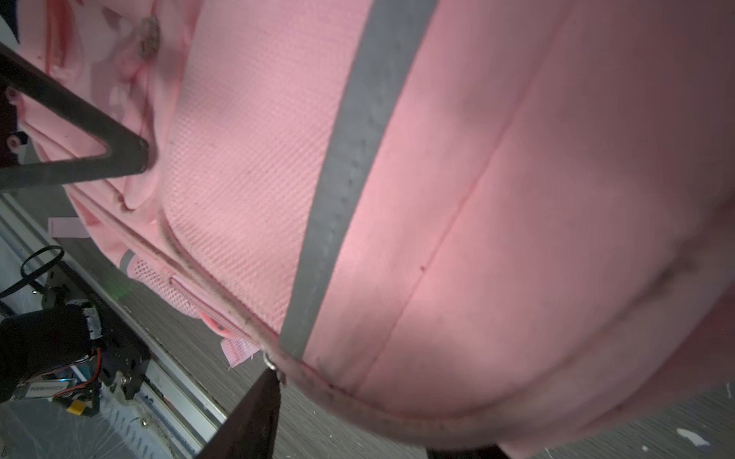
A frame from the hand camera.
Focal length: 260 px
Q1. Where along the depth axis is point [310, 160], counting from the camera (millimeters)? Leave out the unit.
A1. 69

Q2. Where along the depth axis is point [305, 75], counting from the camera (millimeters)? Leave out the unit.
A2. 68

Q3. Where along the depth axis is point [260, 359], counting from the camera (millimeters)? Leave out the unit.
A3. 242

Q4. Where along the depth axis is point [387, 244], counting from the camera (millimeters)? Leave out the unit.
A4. 63

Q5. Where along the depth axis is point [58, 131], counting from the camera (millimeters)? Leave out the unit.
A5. 115

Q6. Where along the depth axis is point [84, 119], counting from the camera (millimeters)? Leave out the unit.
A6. 98

